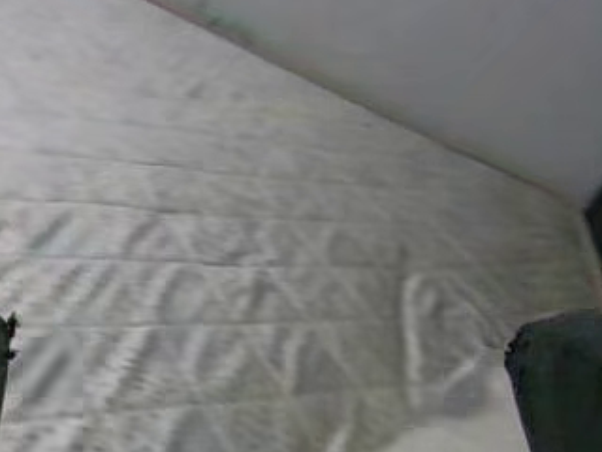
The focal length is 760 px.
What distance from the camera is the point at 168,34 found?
1.37m

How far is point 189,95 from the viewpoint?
1.20 meters

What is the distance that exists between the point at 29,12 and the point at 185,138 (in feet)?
1.19

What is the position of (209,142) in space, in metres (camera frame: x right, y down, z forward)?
(-0.131, -0.117, 1.096)

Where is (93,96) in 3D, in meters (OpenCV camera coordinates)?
(-0.289, -0.178, 1.061)

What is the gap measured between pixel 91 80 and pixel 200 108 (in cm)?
17.0

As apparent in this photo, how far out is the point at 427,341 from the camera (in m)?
0.92

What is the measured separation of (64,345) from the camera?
653mm

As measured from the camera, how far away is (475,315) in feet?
3.35

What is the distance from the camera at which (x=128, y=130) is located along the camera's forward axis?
1.02 m

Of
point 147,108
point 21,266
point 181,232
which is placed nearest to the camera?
point 21,266

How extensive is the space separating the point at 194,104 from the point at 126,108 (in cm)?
13.2

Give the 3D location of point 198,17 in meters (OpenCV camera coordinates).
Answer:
(-0.200, -0.395, 1.503)

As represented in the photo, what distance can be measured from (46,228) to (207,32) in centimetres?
78.1

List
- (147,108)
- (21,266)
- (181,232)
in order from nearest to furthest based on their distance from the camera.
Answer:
(21,266)
(181,232)
(147,108)

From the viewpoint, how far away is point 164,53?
4.247ft

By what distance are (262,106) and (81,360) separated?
720 mm

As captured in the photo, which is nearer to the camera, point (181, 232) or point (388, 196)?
point (181, 232)

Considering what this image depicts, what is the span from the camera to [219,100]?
122.8 centimetres

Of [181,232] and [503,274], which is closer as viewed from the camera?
[181,232]

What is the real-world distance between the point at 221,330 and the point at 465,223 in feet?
1.91

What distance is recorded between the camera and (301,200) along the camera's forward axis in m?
1.07

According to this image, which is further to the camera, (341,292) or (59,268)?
(341,292)
